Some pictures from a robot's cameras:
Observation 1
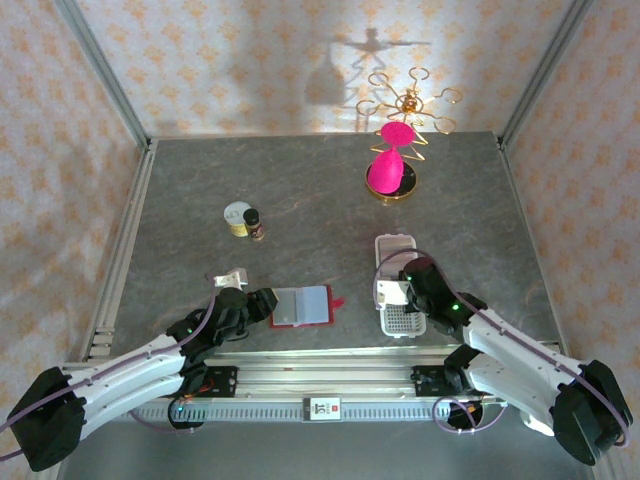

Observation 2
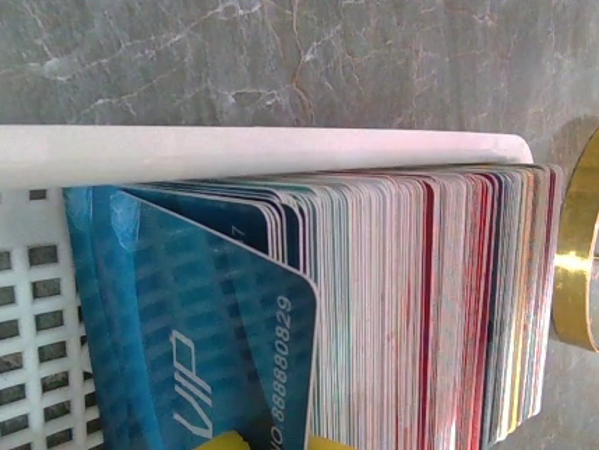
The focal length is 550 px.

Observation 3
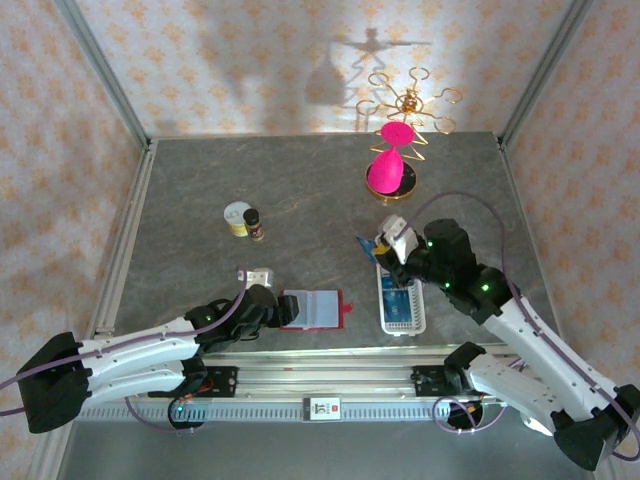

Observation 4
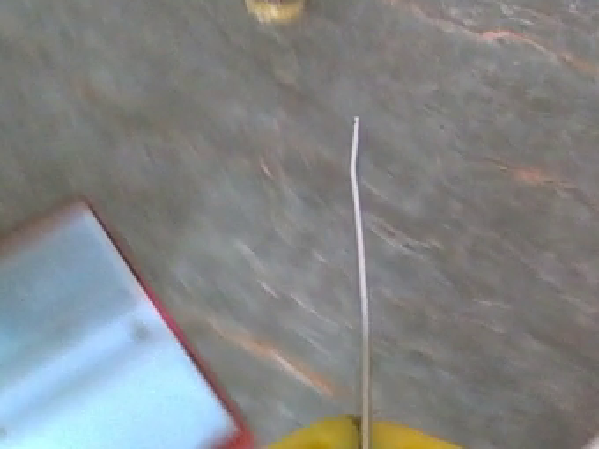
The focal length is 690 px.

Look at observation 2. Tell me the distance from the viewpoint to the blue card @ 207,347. 89 millimeters.
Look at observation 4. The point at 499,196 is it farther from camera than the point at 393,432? Yes.
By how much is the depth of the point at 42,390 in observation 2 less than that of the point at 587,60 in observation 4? 309 millimeters.
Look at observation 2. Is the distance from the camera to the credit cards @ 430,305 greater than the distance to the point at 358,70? No.
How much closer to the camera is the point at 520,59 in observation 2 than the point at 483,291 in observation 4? 94 millimeters.
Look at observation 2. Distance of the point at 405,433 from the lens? 124 millimeters.
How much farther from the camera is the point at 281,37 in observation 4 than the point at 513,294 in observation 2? 286 millimeters.
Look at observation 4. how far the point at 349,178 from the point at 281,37 116 millimeters.
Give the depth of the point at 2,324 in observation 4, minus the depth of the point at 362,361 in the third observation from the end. 226 millimeters.
